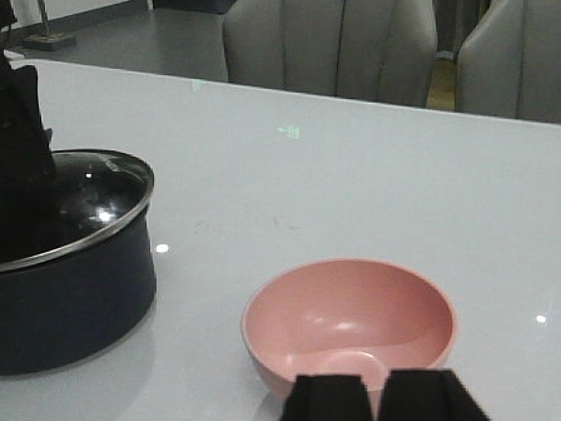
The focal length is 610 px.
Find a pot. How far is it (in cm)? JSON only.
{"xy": [59, 277], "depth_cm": 38.6}
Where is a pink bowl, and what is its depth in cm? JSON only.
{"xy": [343, 317], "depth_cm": 44.3}
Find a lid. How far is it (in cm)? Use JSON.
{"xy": [102, 192], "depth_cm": 44.8}
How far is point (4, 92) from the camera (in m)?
0.37
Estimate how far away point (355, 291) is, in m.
0.45
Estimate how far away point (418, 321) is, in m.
0.43
